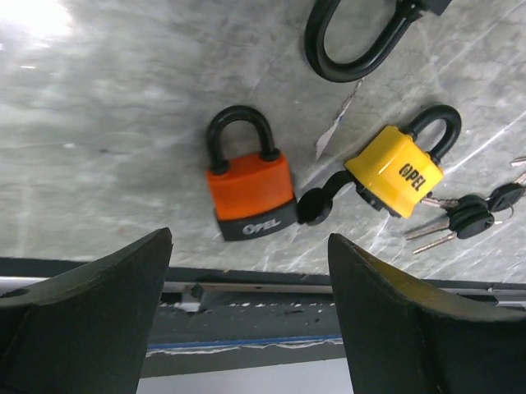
Suppose the orange padlock @ (251,185) slid a tiny bit left within the picture. Would its on-screen distance from the yellow padlock @ (393,174) grow?
Answer:
yes
If this image had been mistakenly mirrored left-to-right, on which side of the yellow padlock @ (393,174) would the orange padlock @ (251,185) appear, left or right?
Answer:
right
